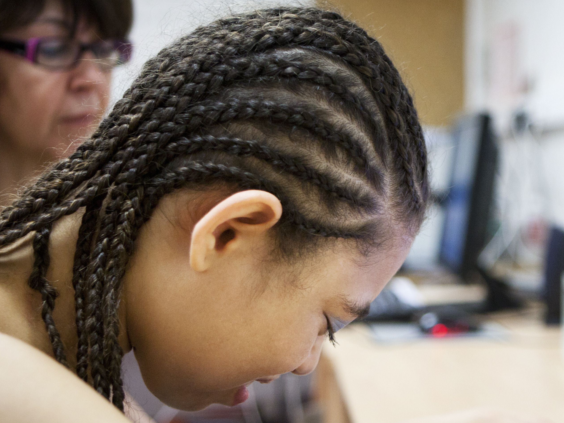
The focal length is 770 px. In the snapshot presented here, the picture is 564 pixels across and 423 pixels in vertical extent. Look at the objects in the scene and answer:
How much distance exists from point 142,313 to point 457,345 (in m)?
0.99

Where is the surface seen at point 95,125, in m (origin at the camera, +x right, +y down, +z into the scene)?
(-0.15, -0.07, 0.67)

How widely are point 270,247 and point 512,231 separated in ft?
8.16

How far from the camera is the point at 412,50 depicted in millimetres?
3770

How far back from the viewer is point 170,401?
0.68m

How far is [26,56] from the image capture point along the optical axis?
1.24 meters

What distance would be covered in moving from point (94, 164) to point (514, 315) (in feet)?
4.54

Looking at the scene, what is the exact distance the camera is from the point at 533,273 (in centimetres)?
245

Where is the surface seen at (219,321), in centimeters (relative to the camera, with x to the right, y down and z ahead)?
(-5, 8, 60)

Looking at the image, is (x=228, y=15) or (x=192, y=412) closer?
(x=228, y=15)

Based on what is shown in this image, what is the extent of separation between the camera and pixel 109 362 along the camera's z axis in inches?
23.6

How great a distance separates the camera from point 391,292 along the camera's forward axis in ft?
6.11

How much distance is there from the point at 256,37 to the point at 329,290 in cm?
20

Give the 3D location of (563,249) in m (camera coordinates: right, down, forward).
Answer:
(0.62, 0.08, 1.65)

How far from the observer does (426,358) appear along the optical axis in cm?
138

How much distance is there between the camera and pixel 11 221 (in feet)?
2.04

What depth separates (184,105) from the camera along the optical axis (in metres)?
0.59

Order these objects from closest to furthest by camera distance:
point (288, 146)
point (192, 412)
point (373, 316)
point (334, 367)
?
1. point (288, 146)
2. point (334, 367)
3. point (373, 316)
4. point (192, 412)

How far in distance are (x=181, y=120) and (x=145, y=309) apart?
0.15 meters

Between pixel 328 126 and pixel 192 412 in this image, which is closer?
pixel 328 126

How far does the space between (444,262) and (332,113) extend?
1.56 metres

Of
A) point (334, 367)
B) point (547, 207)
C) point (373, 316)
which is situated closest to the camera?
point (334, 367)
